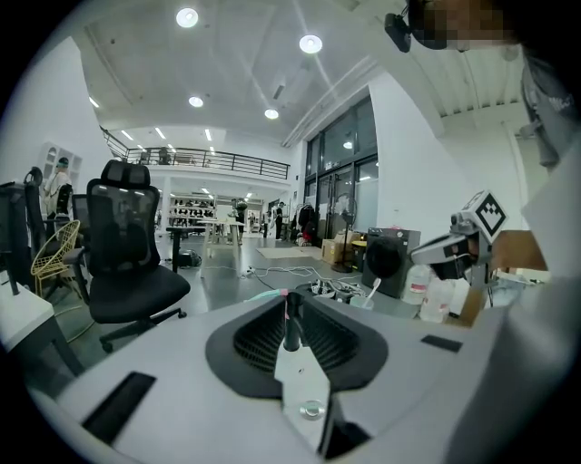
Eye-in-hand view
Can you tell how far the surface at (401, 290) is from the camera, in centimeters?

134.9 cm or so.

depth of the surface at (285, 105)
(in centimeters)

Close to 413.8 cm.

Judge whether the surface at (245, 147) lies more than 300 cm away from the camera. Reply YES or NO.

YES

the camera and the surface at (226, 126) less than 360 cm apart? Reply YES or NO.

NO

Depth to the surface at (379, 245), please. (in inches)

About 64.9 in.

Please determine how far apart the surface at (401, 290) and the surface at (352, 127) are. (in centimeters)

438.2 cm

